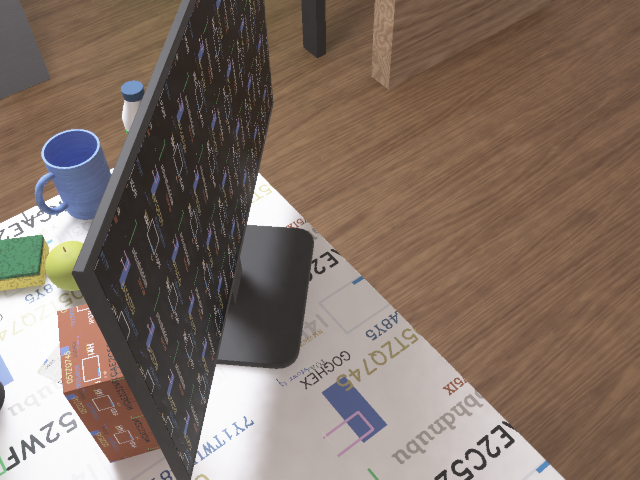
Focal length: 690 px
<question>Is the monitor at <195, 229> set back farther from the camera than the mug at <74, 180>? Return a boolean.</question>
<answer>False</answer>
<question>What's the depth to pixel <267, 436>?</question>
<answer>786 millimeters</answer>
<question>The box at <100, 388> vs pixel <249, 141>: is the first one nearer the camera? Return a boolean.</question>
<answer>True</answer>
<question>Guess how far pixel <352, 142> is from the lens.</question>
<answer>2003 millimeters</answer>
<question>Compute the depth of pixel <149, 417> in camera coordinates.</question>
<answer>543 millimeters</answer>
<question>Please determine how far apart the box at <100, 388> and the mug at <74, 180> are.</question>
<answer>384 millimeters</answer>
